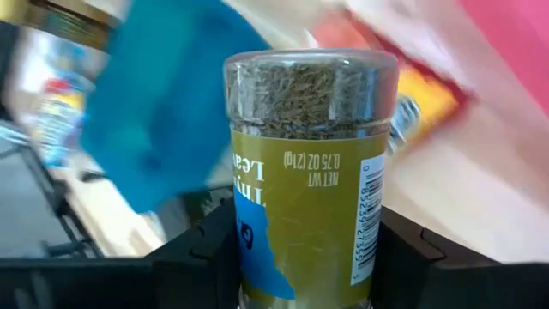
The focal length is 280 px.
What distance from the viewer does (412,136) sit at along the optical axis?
0.16 metres

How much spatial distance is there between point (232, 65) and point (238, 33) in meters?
0.22

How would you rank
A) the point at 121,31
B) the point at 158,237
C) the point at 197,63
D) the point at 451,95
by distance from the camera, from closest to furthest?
the point at 451,95 < the point at 121,31 < the point at 197,63 < the point at 158,237

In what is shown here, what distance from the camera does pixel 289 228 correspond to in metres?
0.07

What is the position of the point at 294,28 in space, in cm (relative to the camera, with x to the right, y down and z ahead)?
(1.8, -10.9, 24.0)

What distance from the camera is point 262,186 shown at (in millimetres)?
66

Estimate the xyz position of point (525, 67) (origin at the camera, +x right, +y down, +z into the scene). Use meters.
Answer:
(0.152, -0.053, 0.168)

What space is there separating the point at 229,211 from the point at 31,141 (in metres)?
0.55

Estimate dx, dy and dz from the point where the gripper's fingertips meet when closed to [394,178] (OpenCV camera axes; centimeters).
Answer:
(7.8, -0.1, 9.5)

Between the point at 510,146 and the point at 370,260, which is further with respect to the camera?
the point at 510,146

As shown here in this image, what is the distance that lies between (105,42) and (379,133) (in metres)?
0.39

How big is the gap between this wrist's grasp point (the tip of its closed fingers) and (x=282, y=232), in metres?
0.04

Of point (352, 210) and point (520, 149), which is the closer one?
point (352, 210)

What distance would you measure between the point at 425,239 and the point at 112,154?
11.50 inches

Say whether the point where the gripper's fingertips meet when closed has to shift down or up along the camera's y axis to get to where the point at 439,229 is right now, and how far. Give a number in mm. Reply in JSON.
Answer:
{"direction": "down", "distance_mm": 32}

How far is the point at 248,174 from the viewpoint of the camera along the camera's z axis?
68mm

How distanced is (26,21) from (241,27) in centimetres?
22.2

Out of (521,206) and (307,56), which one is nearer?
(307,56)

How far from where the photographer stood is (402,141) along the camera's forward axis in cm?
16.6

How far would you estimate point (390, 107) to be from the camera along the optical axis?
0.07 meters

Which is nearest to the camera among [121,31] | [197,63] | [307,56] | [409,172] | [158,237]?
[307,56]

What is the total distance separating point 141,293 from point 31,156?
0.58 metres

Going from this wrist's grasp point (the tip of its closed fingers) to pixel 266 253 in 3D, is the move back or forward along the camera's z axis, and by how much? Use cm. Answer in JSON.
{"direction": "back", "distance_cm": 4.0}

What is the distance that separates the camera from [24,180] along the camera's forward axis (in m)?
0.48

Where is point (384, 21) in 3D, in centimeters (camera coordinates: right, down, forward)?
(8.2, -9.9, 20.6)

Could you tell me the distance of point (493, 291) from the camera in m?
0.04

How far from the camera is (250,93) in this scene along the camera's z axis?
0.205 ft
